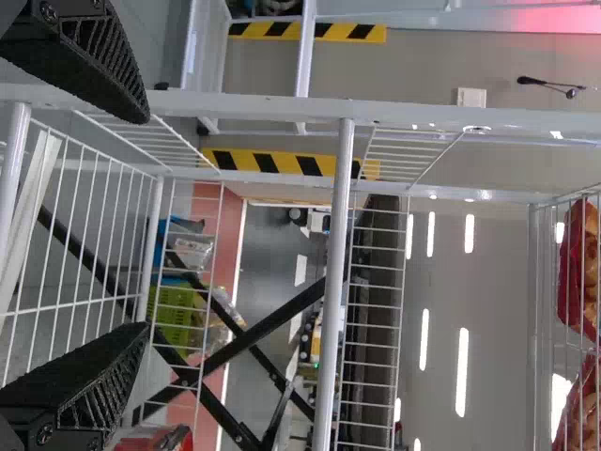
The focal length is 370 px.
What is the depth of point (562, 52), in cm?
152.8
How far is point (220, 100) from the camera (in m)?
0.291
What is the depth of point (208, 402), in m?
0.664
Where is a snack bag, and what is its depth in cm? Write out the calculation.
Position in the image: (570, 253)
Edge pixels: (577, 330), (579, 200)
Size in pixels = √((579 − 577)² + (330 − 200)²) = 130 px
Physical size ≈ 14.7 cm
Depth = focal length × physical size ÷ size in pixels = 370 × 14.7 ÷ 130 = 41.8 cm
